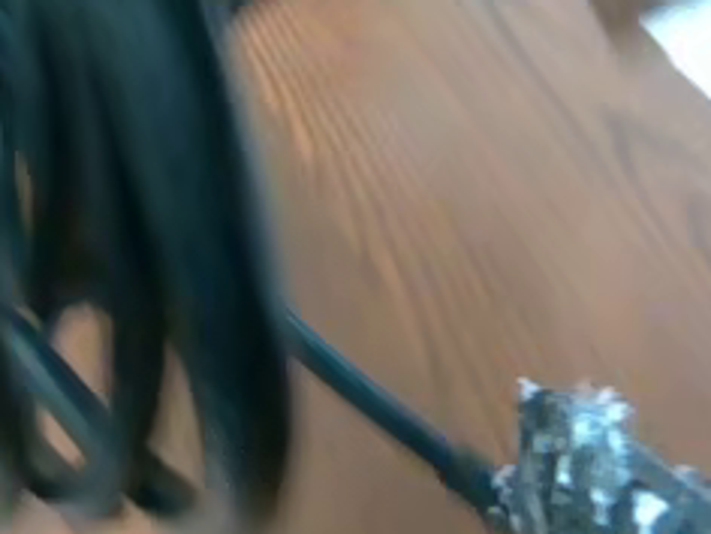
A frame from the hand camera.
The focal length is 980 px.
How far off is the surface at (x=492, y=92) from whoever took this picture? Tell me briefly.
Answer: Somewhere near 0.755 m.
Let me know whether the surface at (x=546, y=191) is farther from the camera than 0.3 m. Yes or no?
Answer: yes
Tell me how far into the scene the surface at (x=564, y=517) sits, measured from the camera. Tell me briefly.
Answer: Maybe 0.087 m.
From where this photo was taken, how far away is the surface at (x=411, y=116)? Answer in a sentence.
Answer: It's 0.718 m away.
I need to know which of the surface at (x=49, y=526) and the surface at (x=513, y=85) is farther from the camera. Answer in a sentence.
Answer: That's the surface at (x=513, y=85).
